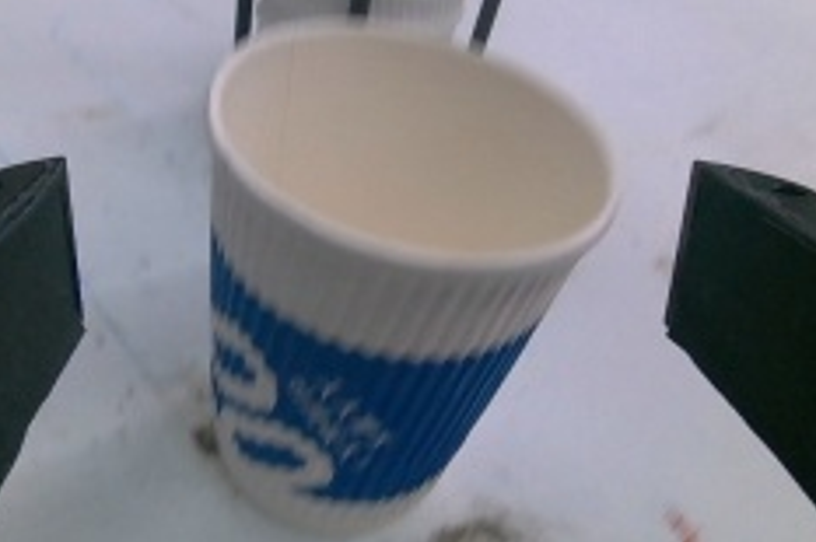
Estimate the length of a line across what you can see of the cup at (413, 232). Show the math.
True span: about 10.4 cm
Edge pixels: (413, 33), (413, 505)
Apparent span = 505 - 33 = 472 px
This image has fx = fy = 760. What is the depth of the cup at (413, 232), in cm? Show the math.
Distance = focal length * true span / apparent span = 760 * 10.4 / 472 = 16.7 cm
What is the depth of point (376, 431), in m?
0.139
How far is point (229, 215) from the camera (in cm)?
12.9
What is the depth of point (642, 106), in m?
0.379
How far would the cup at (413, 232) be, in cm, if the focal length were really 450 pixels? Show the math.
Distance = focal length * true span / apparent span = 450 * 10.4 / 472 = 9.9 cm
